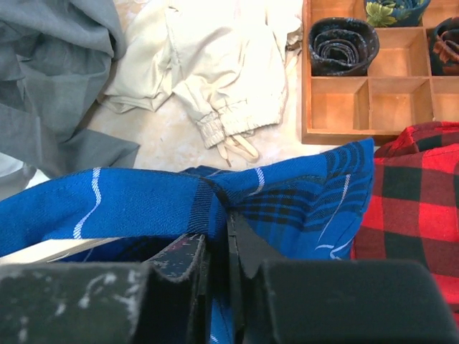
The photo places the red-and-black plaid shirt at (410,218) at a depth of 29.6 cm.
The left-right offset of the red-and-black plaid shirt with respect to the end effector is 19.7 cm to the right.
The separation between the fingertips and the blue cloth at (174,204) measures 3.8 cm.
